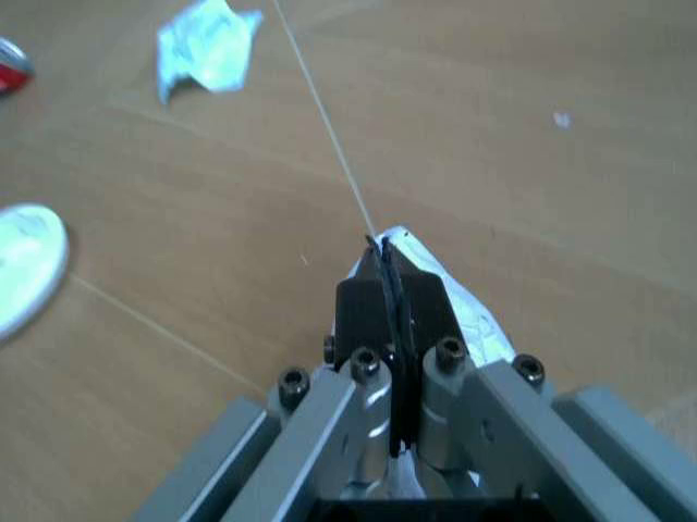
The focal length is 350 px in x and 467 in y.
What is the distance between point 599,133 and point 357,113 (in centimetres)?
18.0

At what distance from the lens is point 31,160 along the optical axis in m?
0.306

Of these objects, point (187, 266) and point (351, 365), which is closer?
point (351, 365)

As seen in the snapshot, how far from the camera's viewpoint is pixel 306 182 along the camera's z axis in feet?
0.863

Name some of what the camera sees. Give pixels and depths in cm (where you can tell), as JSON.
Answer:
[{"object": "lid", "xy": [25, 262], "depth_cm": 25.1}, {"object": "silvery-white paper wad", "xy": [475, 315]}, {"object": "tissue", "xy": [208, 49]}]

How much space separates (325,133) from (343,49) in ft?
0.274

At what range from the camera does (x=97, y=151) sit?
11.92 inches

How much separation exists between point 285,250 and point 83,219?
16.9 cm

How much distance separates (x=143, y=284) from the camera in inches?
9.46

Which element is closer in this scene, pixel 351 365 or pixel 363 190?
pixel 351 365

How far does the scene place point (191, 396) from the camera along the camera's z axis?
205 millimetres

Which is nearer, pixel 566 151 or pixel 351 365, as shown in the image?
pixel 351 365

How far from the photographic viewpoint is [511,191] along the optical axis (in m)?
0.242

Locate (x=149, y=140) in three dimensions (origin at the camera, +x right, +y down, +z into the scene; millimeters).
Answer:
(-171, -80, 301)

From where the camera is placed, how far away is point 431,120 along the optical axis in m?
0.277

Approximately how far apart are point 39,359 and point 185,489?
9.27 inches

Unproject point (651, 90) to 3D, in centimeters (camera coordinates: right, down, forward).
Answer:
(23.4, -10.0, 26.7)

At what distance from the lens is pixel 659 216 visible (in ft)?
0.730
